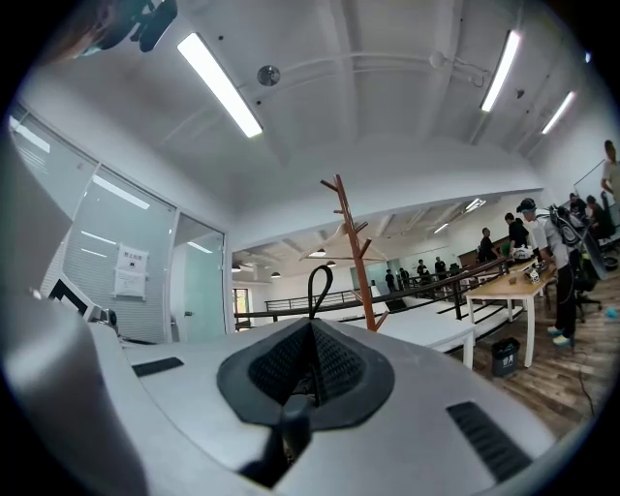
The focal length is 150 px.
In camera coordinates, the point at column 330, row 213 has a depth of 2.24m.
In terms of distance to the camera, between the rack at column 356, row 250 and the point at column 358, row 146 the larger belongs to the point at column 358, row 146.
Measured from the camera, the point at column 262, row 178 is 2.82m away.
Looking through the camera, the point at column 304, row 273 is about 6.75m away.
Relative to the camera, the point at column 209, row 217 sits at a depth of 2.08m.
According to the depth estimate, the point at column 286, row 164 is 2.73m from the camera.
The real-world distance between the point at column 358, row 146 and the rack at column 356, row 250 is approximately 2.84m.
